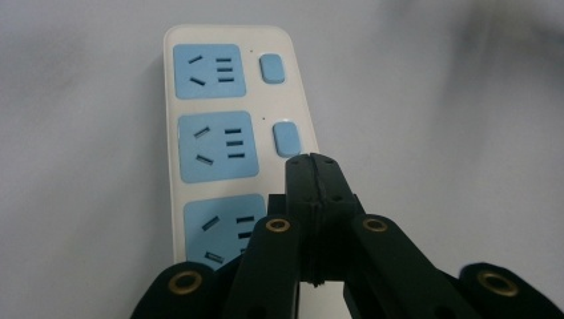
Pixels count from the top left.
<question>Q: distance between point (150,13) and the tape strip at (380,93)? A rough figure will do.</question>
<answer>not visible</answer>
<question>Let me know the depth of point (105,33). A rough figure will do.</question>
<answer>7 inches</answer>
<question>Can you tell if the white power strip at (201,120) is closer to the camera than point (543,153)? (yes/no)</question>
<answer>yes</answer>
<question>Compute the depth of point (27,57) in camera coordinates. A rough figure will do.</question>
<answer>6 inches</answer>
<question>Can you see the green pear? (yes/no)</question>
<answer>no</answer>
